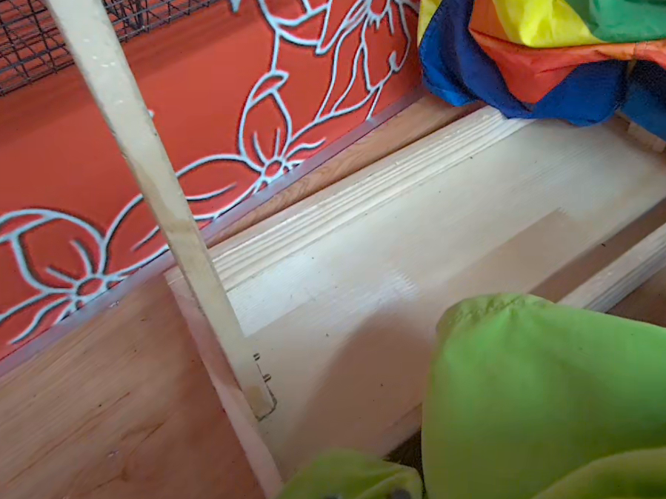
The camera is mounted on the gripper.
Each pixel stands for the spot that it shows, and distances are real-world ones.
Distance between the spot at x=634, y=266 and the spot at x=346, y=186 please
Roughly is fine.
about 0.27 metres
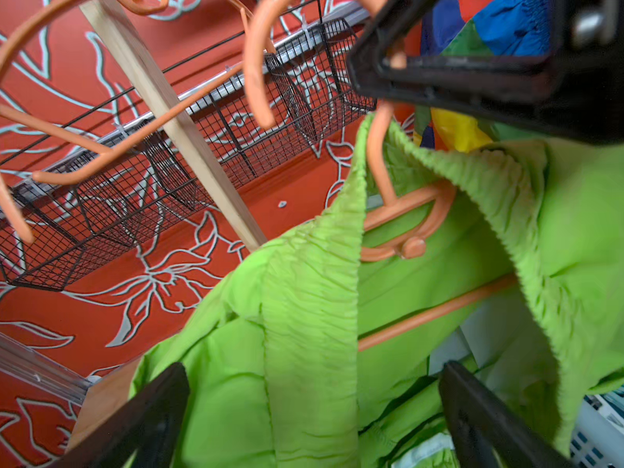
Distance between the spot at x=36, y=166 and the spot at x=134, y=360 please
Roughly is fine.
about 0.43 metres
